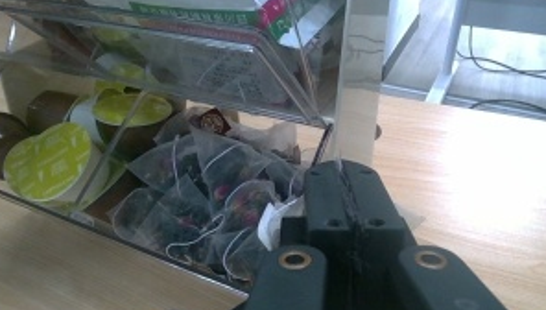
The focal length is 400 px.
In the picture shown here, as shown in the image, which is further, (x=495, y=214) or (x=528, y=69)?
(x=528, y=69)

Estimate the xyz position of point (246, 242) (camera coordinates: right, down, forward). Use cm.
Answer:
(-1.4, 4.9, 22.3)

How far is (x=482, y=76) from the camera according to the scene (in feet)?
5.91

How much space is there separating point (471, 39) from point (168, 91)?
222.1 centimetres

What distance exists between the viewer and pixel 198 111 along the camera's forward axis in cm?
29.6

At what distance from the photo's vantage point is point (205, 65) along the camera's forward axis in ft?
0.64

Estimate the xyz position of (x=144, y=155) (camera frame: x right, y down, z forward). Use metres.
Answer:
(-0.084, 0.001, 0.272)

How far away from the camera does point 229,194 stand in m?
0.26

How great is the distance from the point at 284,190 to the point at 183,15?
0.12 metres

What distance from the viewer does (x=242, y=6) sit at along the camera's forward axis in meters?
0.15

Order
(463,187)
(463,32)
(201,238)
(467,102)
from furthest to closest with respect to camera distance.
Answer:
(463,32) → (467,102) → (463,187) → (201,238)

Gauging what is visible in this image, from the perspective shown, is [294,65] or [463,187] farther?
[463,187]

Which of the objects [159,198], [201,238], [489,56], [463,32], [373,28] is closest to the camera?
[373,28]

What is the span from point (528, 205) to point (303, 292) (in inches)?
12.93

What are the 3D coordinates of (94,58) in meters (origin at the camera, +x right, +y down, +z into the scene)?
(-0.110, -0.060, 0.261)

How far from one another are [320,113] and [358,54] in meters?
0.04

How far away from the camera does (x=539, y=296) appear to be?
0.818 feet

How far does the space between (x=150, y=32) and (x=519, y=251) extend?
0.28 meters

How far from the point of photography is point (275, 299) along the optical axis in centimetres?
6.0

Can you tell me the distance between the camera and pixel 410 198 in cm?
33.3

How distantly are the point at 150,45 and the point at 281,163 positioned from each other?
0.10m

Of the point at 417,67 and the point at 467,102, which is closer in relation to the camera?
the point at 467,102

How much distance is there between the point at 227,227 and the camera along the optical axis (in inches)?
9.29
